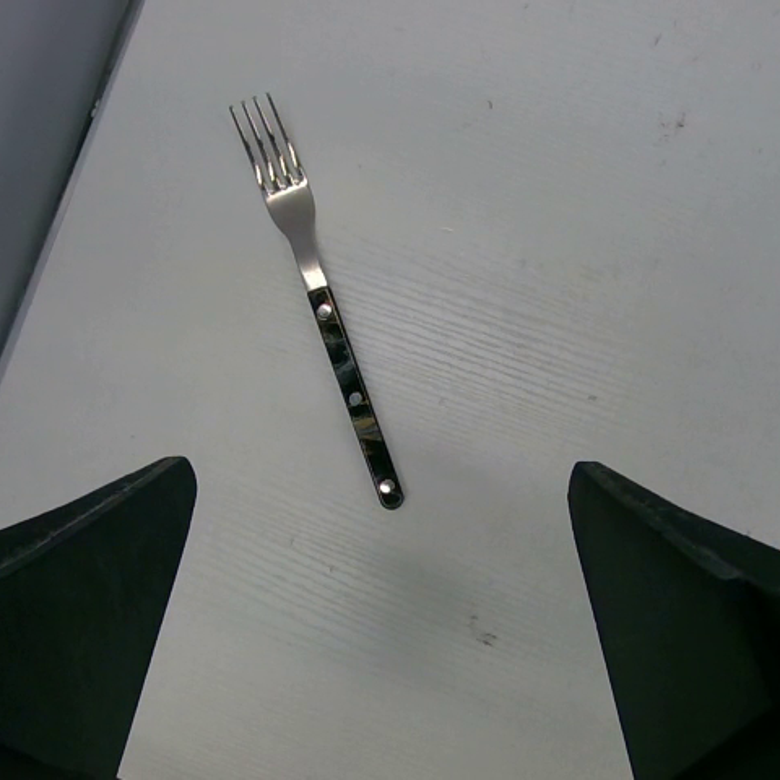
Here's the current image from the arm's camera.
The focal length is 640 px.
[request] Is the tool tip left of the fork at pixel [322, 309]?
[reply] nope
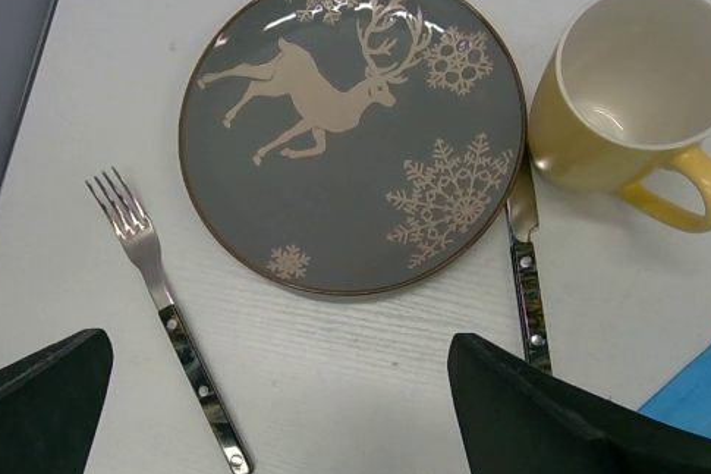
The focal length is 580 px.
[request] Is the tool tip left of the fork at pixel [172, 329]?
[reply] nope
